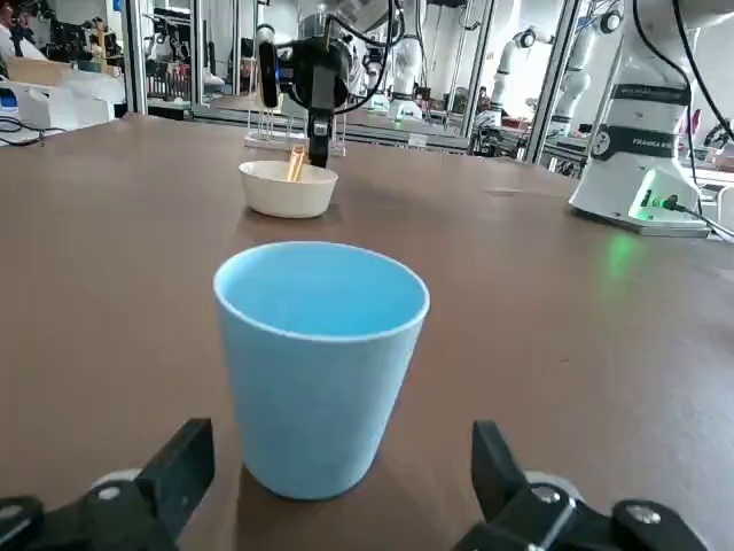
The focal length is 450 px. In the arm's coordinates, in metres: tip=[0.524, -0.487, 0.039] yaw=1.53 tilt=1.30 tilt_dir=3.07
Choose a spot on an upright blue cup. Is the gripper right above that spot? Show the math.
Upright blue cup: pixel (320, 365)
Spot straight below the gripper: (345, 428)
Offset right in the image: about -0.010 m
Offset up in the image: about -0.012 m (as if seen from straight overhead; perspective puts the point's pixel above the landing spot)
Image right, in the arm's axes = (cos(yaw), sin(yaw)) = (cos(1.53), sin(1.53)) = (0.041, 0.999)
Image up, in the arm's axes = (-sin(yaw), cos(yaw)) = (-0.999, 0.041)
Move = offset right * image right + offset up * image up = -0.010 * (0.041, 0.999) + (-0.012) * (-0.999, 0.041) = (0.012, -0.010) m
Goal = tip + move = (0.524, -0.487) + (0.012, -0.010) = (0.536, -0.497) m
Distance to move = sqrt(0.012^2 + (-0.010)^2) = 0.016 m
Lined up (within 0.02 m)? 0.016 < 0.02, so yes
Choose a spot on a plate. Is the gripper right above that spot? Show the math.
Plate: pixel (289, 188)
Spot straight below the gripper: (345, 428)
Offset right in the image: about -0.087 m
Offset up in the image: about 0.372 m
Image right, in the arm's axes = (cos(yaw), sin(yaw)) = (cos(1.53), sin(1.53)) = (0.041, 0.999)
Image up, in the arm's axes = (-sin(yaw), cos(yaw)) = (-0.999, 0.041)
Move = offset right * image right + offset up * image up = -0.087 * (0.041, 0.999) + 0.372 * (-0.999, 0.041) = (-0.375, -0.072) m
Goal = tip + move = (0.524, -0.487) + (-0.375, -0.072) = (0.149, -0.559) m
Distance to move = sqrt((-0.375)^2 + (-0.072)^2) = 0.382 m
Lined up (within 0.02 m)? 0.382 >= 0.02, so no
